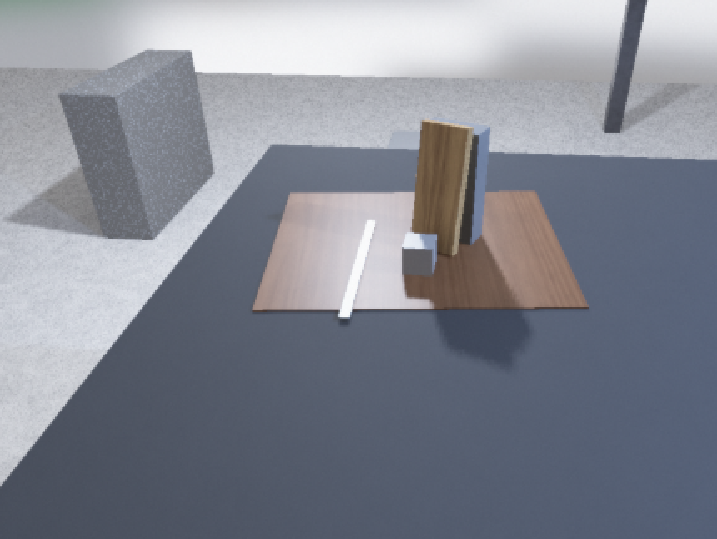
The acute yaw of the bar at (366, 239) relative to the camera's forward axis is 10 deg.
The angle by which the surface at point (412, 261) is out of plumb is 0 deg.
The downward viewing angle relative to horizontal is 31 deg.
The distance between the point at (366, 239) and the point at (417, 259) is 9.8 centimeters.
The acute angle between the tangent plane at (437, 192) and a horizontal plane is 80 deg.
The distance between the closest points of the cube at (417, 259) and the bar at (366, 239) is 4.4 centimeters.
